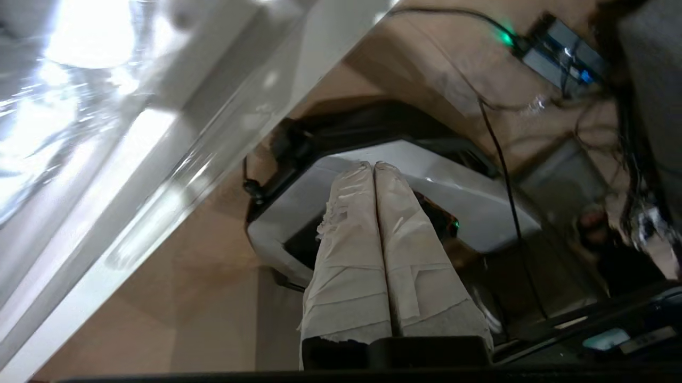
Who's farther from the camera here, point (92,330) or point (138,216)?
Point (92,330).
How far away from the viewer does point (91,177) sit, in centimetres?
About 35 cm.
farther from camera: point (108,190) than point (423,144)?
No.
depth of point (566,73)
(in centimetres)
About 78 cm.
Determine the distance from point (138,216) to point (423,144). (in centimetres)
About 49 cm.
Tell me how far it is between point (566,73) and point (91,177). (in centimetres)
About 92 cm.
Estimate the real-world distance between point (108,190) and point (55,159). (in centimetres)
About 5 cm.
